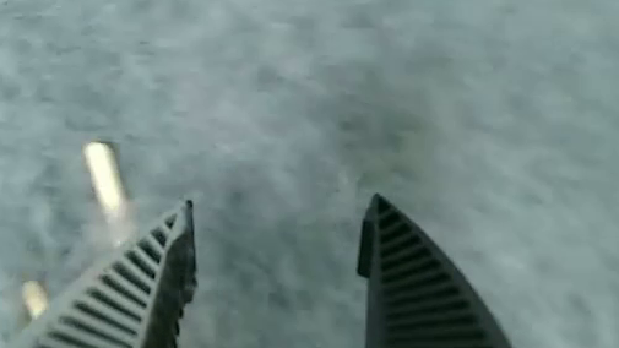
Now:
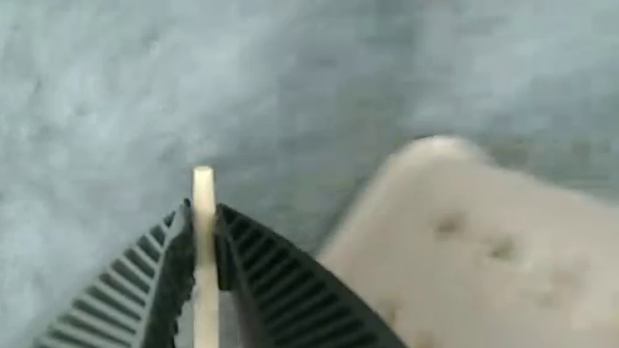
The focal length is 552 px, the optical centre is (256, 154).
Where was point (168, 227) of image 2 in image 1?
on the gripper
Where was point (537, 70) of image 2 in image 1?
out of view
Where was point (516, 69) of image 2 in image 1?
out of view
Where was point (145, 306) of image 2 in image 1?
on the gripper
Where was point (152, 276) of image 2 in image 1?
on the gripper
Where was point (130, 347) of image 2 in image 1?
on the gripper
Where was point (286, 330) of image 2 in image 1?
on the gripper
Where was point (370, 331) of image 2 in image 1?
on the gripper
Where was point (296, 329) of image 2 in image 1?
on the gripper
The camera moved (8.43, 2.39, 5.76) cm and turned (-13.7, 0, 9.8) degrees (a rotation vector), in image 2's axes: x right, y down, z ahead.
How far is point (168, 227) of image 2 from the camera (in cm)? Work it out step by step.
Match in image 1: it moves with the camera, so can't triangulate
Depth ≈ 11.7 cm
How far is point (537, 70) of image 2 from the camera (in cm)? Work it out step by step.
Match in image 1: out of view, so can't triangulate
Depth ≈ 16.0 cm
